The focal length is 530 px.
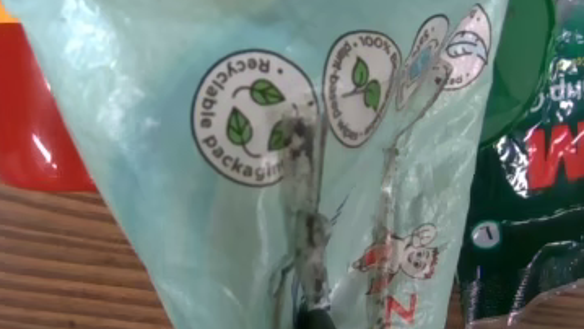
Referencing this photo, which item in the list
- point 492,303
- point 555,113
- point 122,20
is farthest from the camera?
point 492,303

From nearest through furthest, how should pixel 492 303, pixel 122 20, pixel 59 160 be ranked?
1. pixel 122 20
2. pixel 59 160
3. pixel 492 303

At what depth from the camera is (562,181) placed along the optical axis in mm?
265

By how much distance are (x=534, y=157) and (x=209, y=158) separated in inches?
9.39

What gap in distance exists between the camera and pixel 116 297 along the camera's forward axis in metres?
0.230

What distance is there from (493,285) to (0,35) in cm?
24.8

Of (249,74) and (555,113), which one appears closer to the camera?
(249,74)

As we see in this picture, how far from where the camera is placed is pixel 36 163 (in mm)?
149

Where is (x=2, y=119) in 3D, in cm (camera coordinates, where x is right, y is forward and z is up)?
(-8.3, 14.6, 1.3)

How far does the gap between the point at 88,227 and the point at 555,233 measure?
22.6 centimetres

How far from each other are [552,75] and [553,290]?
11.8 cm

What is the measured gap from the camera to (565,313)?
0.977ft

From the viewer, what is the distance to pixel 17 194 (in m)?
0.209

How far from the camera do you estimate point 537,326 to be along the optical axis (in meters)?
0.295

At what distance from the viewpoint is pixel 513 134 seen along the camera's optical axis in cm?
25.5

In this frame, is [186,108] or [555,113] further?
[555,113]

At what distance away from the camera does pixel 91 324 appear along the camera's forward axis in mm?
231

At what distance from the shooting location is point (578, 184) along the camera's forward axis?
0.875 feet

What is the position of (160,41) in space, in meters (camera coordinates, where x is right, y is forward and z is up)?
(-0.014, 0.055, 0.013)

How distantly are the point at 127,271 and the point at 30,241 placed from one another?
0.042 metres

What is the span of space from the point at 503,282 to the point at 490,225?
0.034 meters

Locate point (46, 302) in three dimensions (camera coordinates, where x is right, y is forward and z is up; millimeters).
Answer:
(-106, 223, -59)

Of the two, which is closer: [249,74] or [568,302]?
[249,74]
